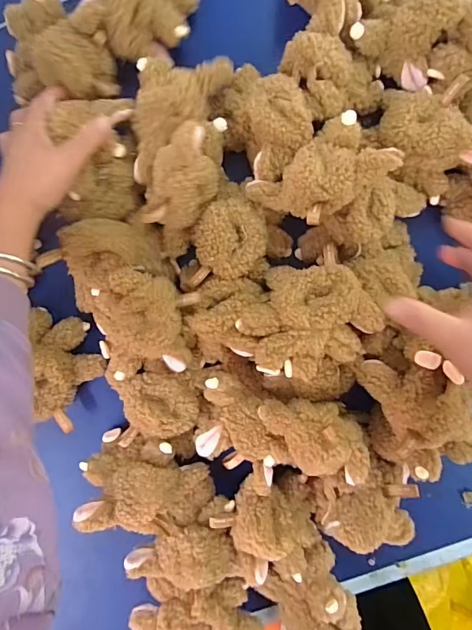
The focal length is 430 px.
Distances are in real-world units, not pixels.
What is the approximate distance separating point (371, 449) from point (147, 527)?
25.1 cm

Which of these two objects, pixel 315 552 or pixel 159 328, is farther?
pixel 315 552

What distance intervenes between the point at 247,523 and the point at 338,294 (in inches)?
9.79

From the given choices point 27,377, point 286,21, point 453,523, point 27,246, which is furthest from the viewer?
point 453,523

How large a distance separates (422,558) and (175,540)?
0.963ft

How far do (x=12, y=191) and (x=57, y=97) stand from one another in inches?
4.93

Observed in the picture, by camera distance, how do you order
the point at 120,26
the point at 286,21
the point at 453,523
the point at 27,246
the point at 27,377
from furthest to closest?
the point at 453,523, the point at 286,21, the point at 120,26, the point at 27,246, the point at 27,377

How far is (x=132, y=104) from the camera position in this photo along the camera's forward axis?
1.384ft

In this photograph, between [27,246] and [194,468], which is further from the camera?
[194,468]

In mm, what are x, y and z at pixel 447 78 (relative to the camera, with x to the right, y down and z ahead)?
(211, -237, 428)

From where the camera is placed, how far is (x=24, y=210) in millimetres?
363

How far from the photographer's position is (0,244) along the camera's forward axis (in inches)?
13.76

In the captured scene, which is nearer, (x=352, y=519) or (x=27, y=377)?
(x=27, y=377)

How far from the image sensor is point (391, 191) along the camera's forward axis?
42.5cm

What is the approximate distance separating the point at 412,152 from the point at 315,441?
291 mm

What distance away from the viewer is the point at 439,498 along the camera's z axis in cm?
52.9

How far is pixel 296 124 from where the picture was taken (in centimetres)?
41.5

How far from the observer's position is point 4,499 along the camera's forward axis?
10.21 inches

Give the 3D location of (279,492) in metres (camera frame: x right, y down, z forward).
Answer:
(0.046, 0.189, 0.475)

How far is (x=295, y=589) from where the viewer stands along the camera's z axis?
49.1 centimetres

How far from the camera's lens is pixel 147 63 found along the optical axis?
16.50 inches

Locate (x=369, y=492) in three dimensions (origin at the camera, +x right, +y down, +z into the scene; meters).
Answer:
(0.137, 0.182, 0.460)

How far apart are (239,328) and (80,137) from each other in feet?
0.770
